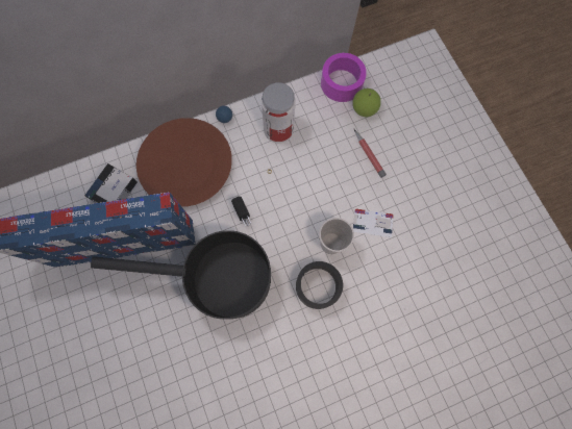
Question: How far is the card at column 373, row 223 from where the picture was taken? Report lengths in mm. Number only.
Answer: 895

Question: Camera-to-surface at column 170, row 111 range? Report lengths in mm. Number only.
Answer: 1499

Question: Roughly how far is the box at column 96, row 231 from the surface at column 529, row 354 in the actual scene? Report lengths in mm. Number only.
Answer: 872

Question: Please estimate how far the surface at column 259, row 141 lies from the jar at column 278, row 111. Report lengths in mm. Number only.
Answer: 149

